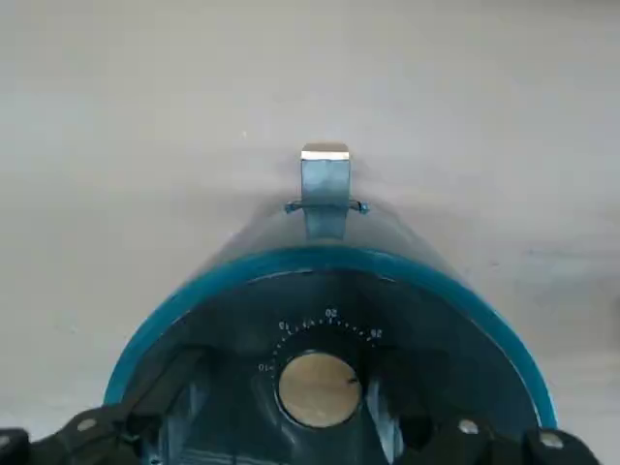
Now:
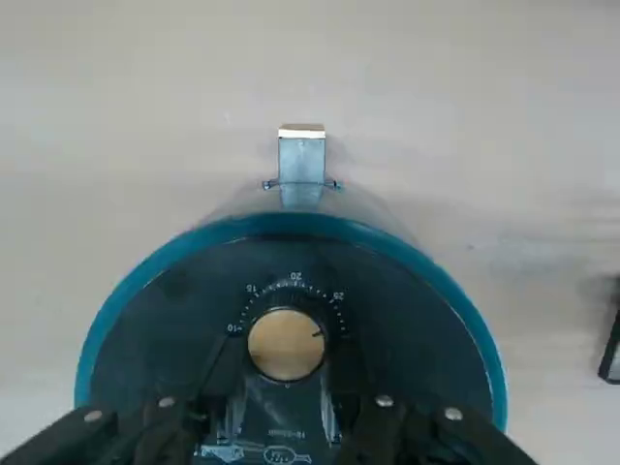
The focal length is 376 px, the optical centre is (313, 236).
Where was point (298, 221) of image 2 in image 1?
[333, 255]
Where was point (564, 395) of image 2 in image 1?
[598, 418]
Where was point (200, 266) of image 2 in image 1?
[230, 303]
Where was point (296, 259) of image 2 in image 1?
[332, 294]
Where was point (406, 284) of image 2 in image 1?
[447, 319]
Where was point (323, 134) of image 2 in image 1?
[347, 155]
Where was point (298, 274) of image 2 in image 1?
[333, 311]
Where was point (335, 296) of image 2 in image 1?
[373, 334]
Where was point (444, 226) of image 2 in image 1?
[467, 242]
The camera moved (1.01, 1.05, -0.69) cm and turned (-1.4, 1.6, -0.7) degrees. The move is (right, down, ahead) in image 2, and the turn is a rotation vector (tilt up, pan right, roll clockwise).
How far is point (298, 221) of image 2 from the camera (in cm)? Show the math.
In image 1: (333, 255)
Lens distortion: small
Without the rotation = (333, 255) rotated by (1.4, -1.6, 0.7) degrees = (322, 246)
Shift in y = 246 - 221 = 25 px
Pixels from centre = 246 - 236 = 10 px
Depth = (focal length × move down - pixels from centre × move ahead) / shift = (376 × 1.05 - 10 × (-0.69)) / 25 = (394.8 - (-6.9)) / 25 = 401.7 / 25 = 16.1 cm
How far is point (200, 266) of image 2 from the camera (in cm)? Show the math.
In image 1: (230, 303)
Lens distortion: small
Without the rotation = (230, 303) rotated by (1.4, -1.6, 0.7) degrees = (219, 293)
Shift in y = 293 - 266 = 27 px
Pixels from centre = 293 - 236 = 57 px
Depth = (focal length × move down - pixels from centre × move ahead) / shift = (376 × 1.05 - 57 × (-0.69)) / 27 = (394.8 - (-39.33)) / 27 = 434.13 / 27 = 16.1 cm
